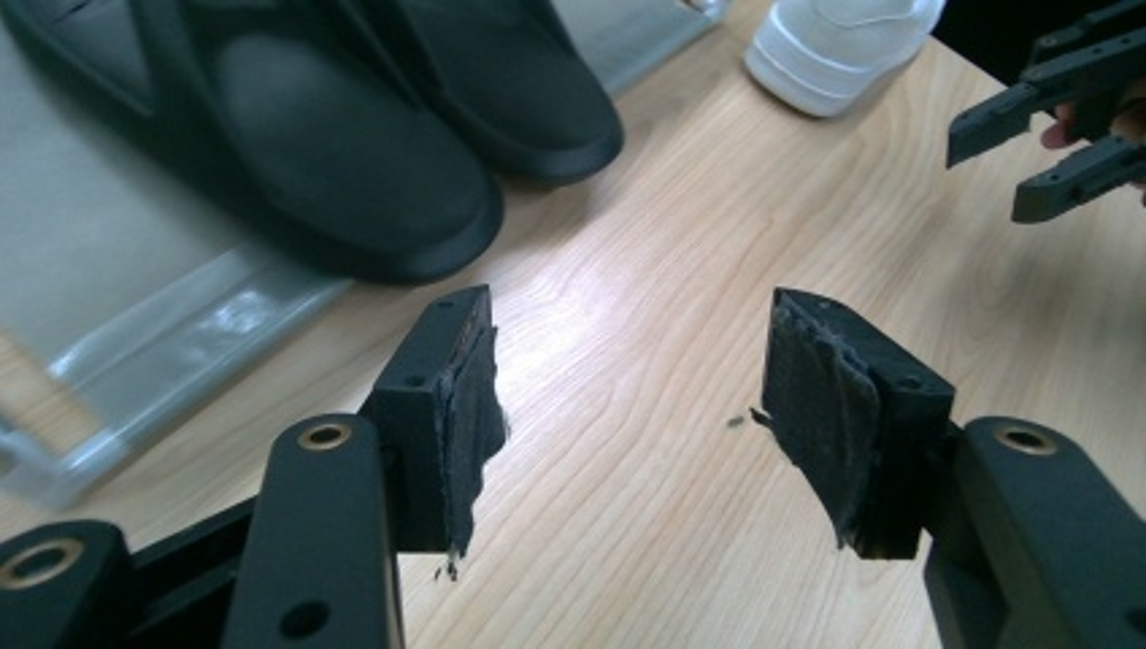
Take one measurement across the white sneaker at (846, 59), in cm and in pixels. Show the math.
Actual size ≈ 11.1 cm
Edge pixels: (744, 59), (906, 59)
Size in the image = 906 - 744 = 162 px
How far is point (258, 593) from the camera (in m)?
0.051
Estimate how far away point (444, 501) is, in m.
0.079
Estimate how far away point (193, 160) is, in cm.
22.4
